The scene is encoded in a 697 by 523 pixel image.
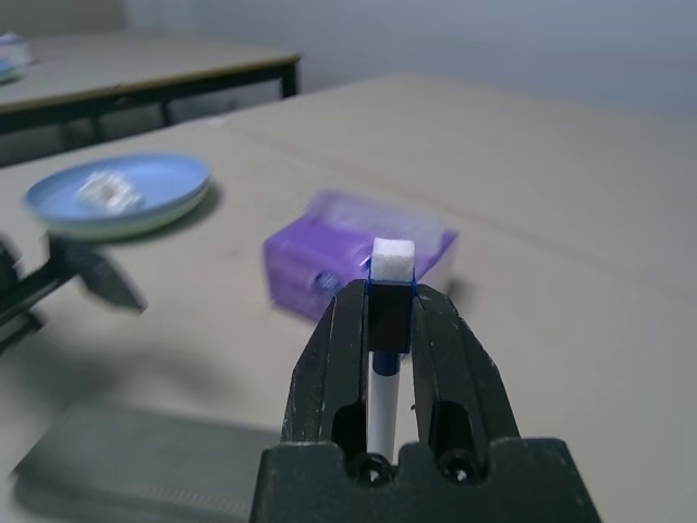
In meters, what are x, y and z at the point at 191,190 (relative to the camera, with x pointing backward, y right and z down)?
(-0.468, -0.166, -0.080)

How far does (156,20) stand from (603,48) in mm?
2369

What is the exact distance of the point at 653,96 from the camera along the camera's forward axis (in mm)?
981

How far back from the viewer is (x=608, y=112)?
85.3 centimetres

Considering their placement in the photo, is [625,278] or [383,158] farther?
[383,158]

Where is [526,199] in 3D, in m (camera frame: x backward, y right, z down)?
(-0.526, 0.224, -0.078)

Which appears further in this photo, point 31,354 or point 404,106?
point 404,106

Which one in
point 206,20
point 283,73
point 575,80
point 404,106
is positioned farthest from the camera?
point 206,20

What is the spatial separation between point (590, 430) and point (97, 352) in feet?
1.121

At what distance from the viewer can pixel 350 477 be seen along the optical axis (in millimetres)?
63

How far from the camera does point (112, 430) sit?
0.757ft

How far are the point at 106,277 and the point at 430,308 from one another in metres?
0.171

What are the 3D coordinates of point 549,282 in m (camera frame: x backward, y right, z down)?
(-0.386, 0.185, 0.018)

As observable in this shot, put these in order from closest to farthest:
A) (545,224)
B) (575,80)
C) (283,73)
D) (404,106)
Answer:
(545,224) → (404,106) → (575,80) → (283,73)

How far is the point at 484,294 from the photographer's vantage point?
37.3cm

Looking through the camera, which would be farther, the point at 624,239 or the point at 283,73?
the point at 283,73

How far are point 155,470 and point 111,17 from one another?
2603mm

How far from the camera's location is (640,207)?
1.666 feet

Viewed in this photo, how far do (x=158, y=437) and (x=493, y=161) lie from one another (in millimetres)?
569

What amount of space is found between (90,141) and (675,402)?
62.27 inches

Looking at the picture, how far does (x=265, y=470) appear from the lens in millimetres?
64

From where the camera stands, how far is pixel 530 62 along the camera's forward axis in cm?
114.3

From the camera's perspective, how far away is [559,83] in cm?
111.1
